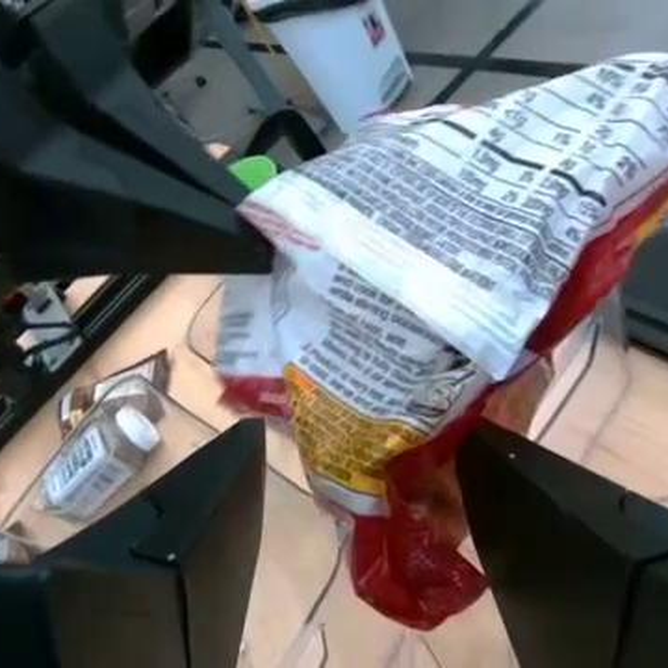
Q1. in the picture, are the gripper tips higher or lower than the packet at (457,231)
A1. The gripper tips are lower in the picture.

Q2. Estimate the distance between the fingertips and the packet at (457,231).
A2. Around 4.1 centimeters, I'd say.

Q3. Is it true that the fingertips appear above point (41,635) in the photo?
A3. Yes.

